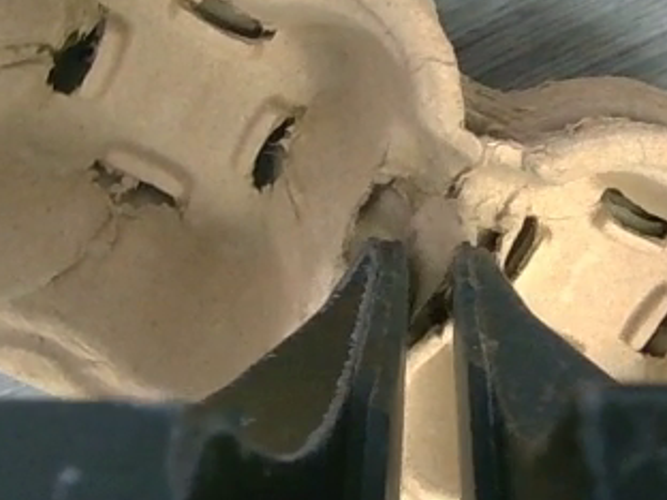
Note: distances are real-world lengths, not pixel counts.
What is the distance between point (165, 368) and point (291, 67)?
69 millimetres

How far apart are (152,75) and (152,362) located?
61 millimetres

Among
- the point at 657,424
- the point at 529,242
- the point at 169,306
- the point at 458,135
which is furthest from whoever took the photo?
the point at 169,306

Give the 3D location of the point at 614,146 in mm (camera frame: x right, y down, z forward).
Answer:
(48, -18, 139)

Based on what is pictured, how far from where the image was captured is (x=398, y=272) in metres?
0.126

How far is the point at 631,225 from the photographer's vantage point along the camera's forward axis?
0.584 feet

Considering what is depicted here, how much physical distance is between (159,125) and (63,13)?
0.103 feet

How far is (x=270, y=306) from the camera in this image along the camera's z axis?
19.8 cm

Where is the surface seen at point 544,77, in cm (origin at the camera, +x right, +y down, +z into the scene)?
(5.4, -4.4, 20.7)

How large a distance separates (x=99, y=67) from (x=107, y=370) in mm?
64

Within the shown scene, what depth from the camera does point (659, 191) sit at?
15.1 cm

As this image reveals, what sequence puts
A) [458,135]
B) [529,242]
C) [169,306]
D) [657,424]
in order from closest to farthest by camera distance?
[657,424] → [458,135] → [529,242] → [169,306]

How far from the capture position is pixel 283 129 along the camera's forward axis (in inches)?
7.52

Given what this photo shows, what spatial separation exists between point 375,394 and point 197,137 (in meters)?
0.120

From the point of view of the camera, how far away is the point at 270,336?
0.637 ft

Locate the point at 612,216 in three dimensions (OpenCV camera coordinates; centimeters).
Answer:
(6.0, -0.7, 17.5)

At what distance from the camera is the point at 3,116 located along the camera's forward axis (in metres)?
0.176

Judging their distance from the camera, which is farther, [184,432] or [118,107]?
[118,107]

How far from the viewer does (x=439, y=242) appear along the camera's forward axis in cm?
14.8

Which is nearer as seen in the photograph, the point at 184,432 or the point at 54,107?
the point at 184,432

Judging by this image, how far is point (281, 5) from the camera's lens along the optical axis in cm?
15.1

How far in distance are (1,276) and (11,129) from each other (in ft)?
0.098
